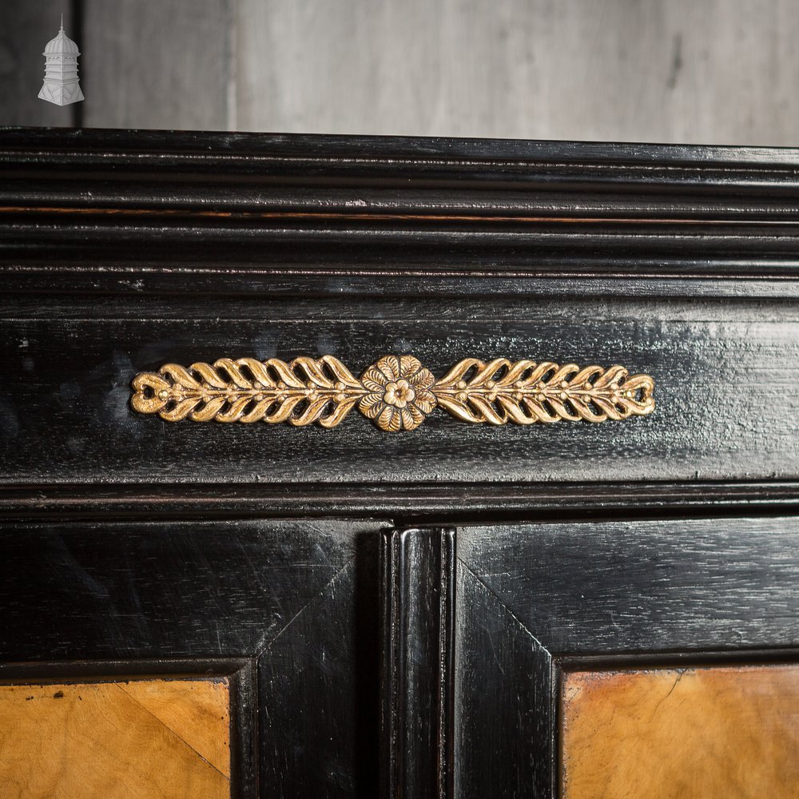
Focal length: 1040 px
Quick question, how long is the gold brass ornament in centimeters?
21.0
Give the depth of the gold brass ornament relative to the camera. Answer in centimeters.
42.3
